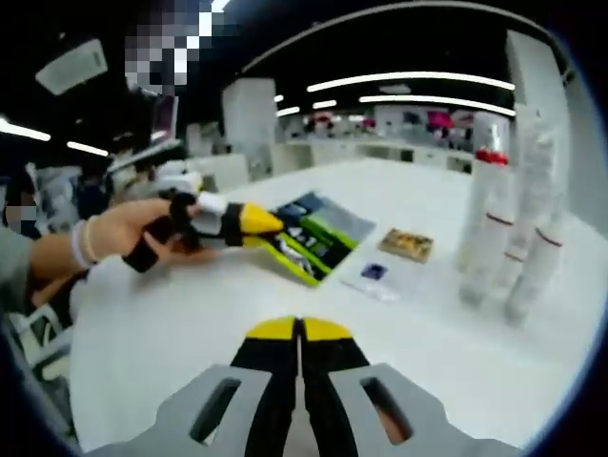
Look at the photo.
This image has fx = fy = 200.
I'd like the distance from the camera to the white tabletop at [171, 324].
14.5 centimeters.
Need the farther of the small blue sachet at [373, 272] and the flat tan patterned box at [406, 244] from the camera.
The flat tan patterned box.
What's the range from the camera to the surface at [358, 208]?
36.4 centimeters.
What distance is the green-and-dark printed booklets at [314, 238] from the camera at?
24.6 centimeters.
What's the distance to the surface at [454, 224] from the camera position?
27.5 centimeters.
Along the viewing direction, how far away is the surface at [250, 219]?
21.8 centimeters.
